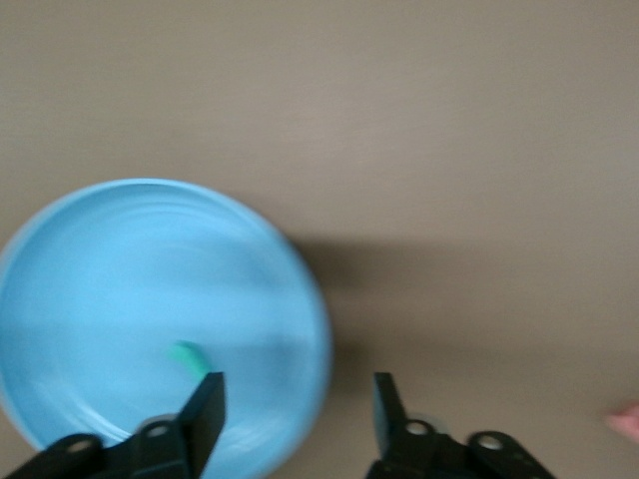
(1) Side of the blue plate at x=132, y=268 with respect to the end effector: left or right?
Solution: left
(2) Compute the distance along the gripper's forward axis from the finger tips to the blue plate. Measure in cm.
Solution: 7.8 cm
(3) How far above or below the gripper's pointing line is the blue plate in the wrist camera image? Measure in cm.
Solution: up: 4.0 cm
